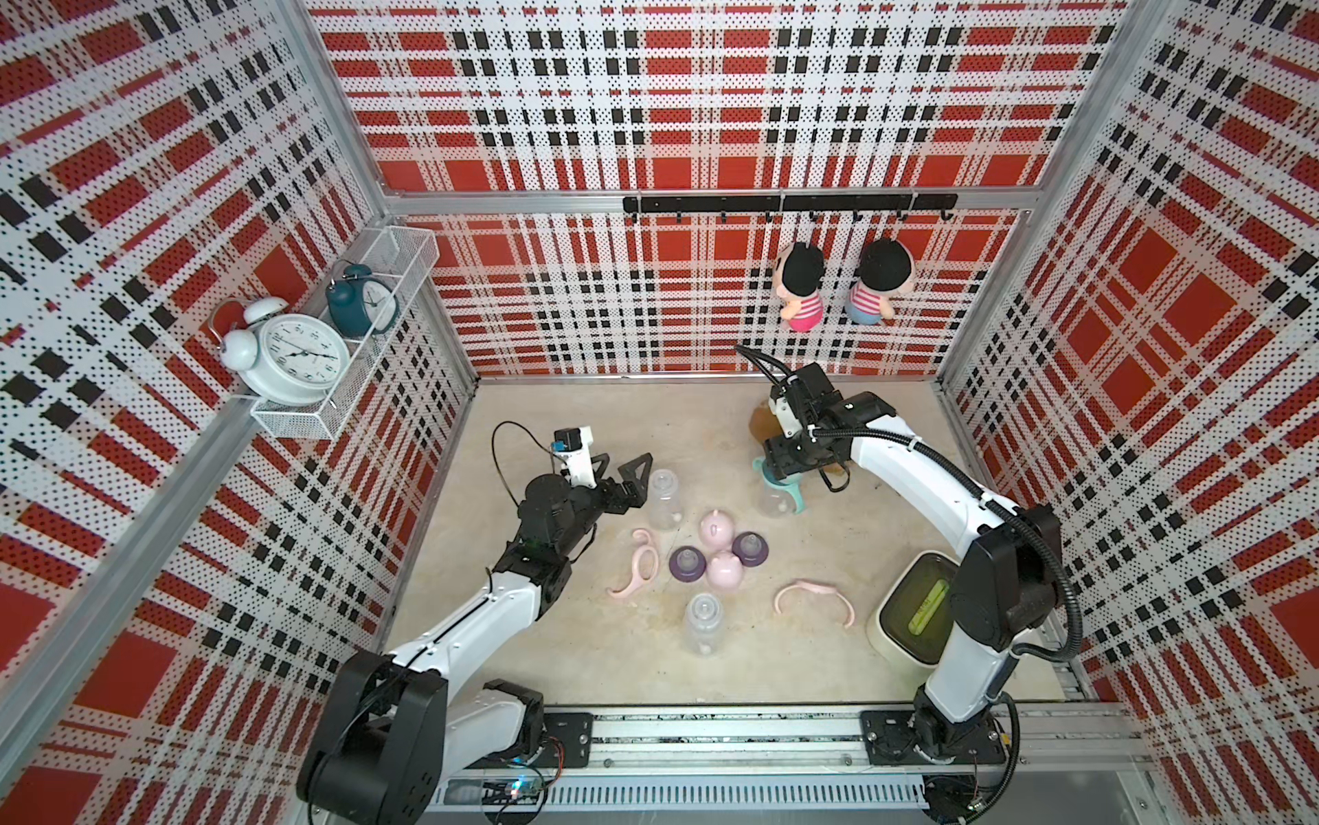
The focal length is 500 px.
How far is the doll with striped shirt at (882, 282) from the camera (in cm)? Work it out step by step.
Real size ≈ 16.1 cm
Edges: (868, 324), (896, 241)
Apparent size = sqrt((896 - 868)^2 + (324 - 241)^2) = 88 px
Distance from the camera = focal length * real size / apparent size = 500 * 16.1 / 88 = 91.5 cm
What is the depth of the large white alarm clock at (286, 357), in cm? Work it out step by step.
Real size ≈ 12.2 cm
Edges: (264, 400), (307, 314)
Apparent size = sqrt((307 - 264)^2 + (400 - 314)^2) = 96 px
Distance from the camera = focal length * real size / apparent size = 500 * 12.2 / 96 = 63.5 cm
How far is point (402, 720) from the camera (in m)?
0.41
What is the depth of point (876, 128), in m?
0.84
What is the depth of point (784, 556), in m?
0.96
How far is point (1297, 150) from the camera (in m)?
0.55
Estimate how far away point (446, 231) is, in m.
0.98
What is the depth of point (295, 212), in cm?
73.5
